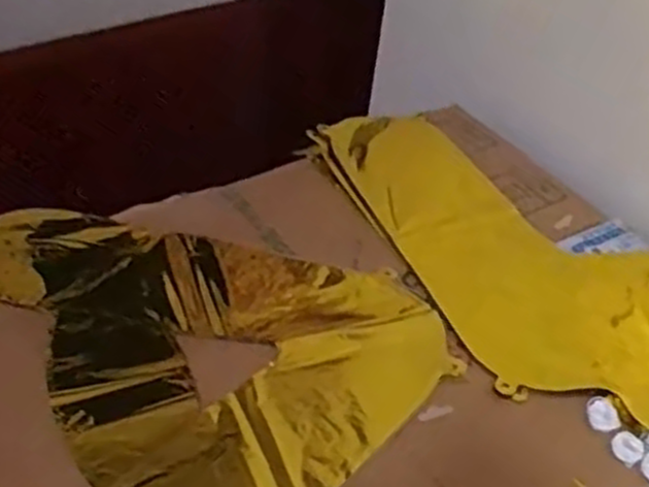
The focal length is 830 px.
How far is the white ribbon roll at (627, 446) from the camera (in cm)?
56.1
